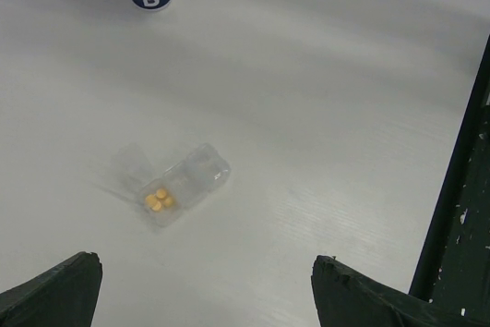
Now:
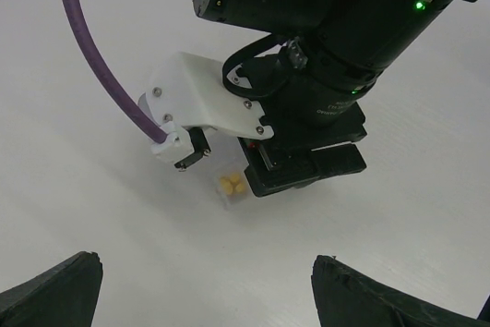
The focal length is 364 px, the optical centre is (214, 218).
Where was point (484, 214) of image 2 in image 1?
[402, 180]
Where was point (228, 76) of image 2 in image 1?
moved
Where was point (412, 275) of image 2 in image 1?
[347, 252]
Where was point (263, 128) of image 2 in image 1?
moved
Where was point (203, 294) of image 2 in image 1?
[151, 313]
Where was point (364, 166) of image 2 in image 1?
moved
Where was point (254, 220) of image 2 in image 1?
[187, 231]
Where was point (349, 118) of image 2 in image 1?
moved
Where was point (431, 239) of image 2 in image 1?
[358, 214]
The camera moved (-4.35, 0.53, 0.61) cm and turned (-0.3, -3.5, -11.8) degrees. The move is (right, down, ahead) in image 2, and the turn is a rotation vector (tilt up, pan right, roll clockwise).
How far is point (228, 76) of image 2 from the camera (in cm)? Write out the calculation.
Match in image 1: it moved, so can't triangulate
Depth: about 23.0 cm
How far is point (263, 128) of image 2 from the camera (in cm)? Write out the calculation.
Match in image 1: it moved, so can't triangulate
Depth: about 23.3 cm
